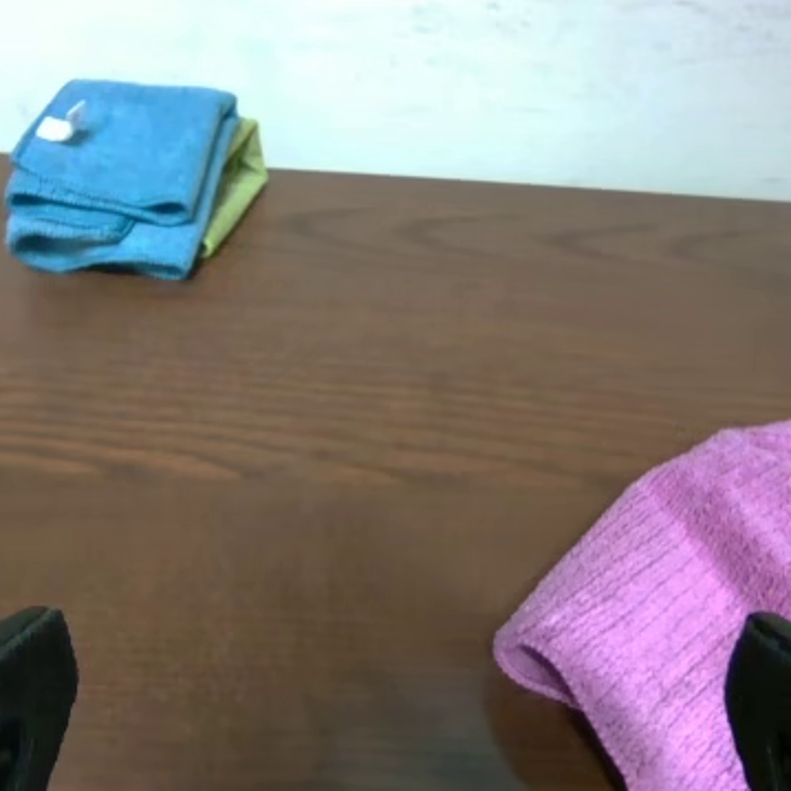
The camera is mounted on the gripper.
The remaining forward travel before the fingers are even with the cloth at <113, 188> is 0.37 meters.
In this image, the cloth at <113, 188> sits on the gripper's left.
